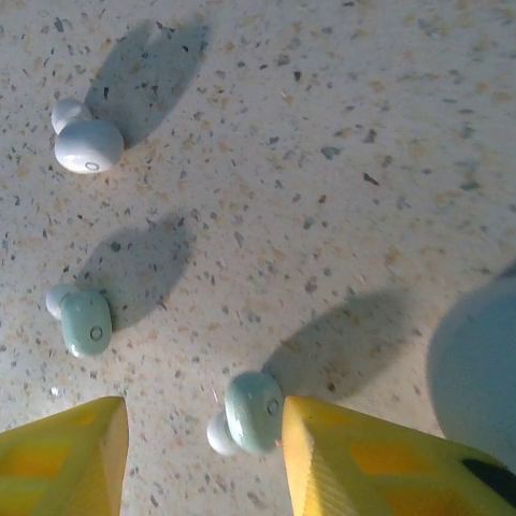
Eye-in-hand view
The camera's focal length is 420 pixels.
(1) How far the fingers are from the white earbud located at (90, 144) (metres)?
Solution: 0.081 m
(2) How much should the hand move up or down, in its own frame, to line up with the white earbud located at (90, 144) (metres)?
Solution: up: 0.049 m
